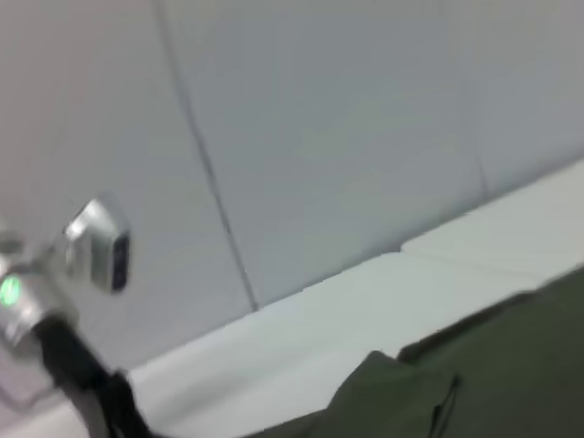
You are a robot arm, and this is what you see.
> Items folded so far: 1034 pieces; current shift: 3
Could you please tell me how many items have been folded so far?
1034 pieces
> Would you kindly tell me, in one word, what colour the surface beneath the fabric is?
White
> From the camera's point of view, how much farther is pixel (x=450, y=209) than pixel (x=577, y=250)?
27.7 cm.
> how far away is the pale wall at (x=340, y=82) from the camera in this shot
96.4 cm.
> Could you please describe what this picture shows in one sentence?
A tilted, slightly blurry view shows dark green fabric on a white surface in front of pale grey panels, with a silver and black device with a small green light at the left.
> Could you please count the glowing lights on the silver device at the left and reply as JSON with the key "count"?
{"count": 1}
